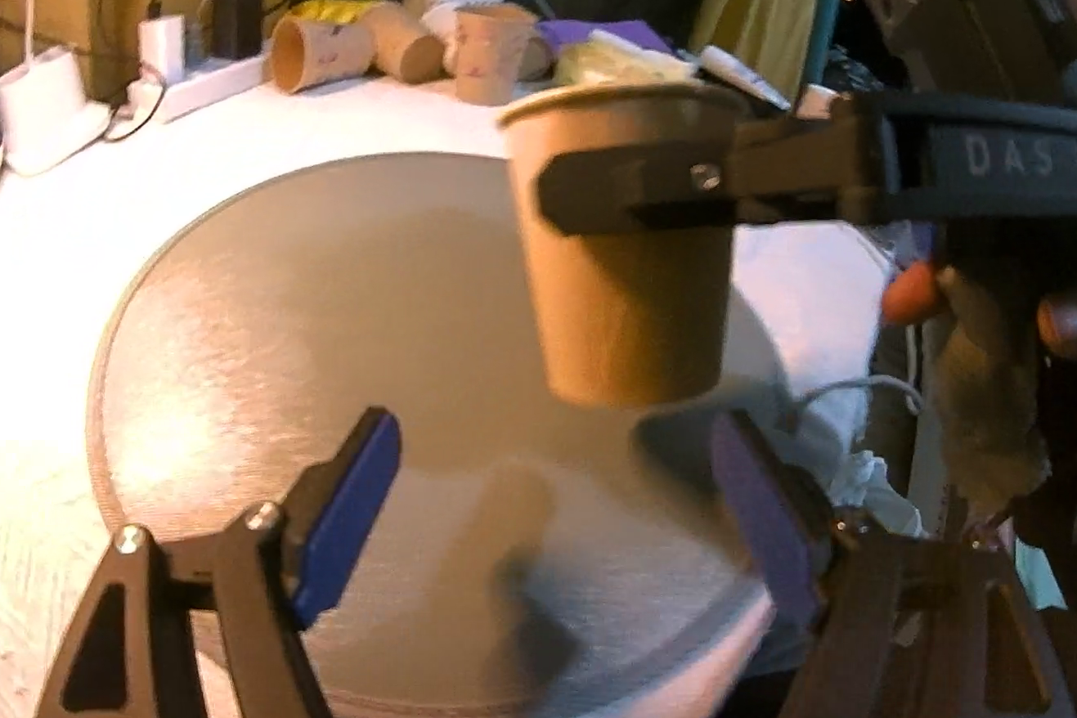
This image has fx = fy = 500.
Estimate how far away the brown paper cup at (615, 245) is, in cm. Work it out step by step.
Actual size ≈ 5.3 cm
Edge pixels: (524, 248), (731, 242)
Apparent size = √((731 - 524)² + (248 - 242)²) = 207 px
Distance = focal length × actual size / apparent size = 500 × 5.3 / 207 = 12.8 cm
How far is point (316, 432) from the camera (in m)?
0.150
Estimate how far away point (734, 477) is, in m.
0.103
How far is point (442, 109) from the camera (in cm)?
39.9
